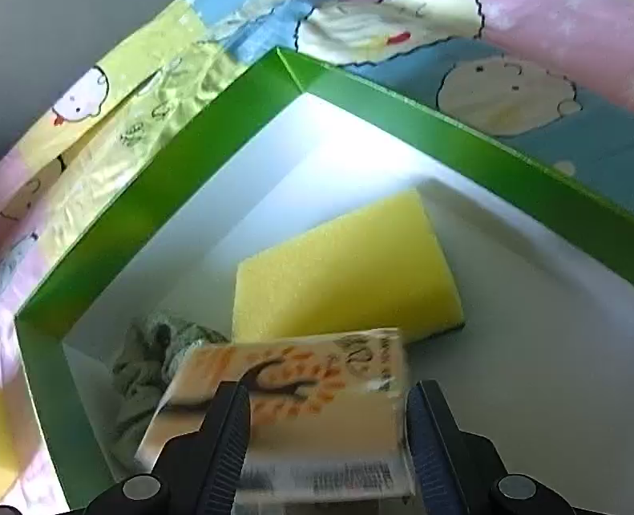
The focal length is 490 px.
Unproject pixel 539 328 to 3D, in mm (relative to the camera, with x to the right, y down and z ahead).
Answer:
(88, 28, 180)

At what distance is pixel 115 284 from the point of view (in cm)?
25.1

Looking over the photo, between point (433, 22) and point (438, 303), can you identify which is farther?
point (433, 22)

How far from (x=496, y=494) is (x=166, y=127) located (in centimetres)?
38.1

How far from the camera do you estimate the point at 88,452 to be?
187mm

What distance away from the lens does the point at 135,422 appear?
208 mm

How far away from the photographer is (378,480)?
108 mm

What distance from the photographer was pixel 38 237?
1.416 ft

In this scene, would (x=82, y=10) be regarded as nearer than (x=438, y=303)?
No

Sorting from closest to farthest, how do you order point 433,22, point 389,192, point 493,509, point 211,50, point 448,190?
point 493,509 < point 448,190 < point 389,192 < point 433,22 < point 211,50

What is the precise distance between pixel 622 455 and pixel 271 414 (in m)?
0.125

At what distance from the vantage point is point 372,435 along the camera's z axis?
0.114 metres

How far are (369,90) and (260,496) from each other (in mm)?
158

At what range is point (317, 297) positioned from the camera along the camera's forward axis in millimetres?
197

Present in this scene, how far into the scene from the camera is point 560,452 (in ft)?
0.500

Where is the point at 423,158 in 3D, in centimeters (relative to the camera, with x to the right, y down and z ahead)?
(4.6, -4.3, 20.8)

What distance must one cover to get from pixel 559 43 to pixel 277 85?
191 millimetres
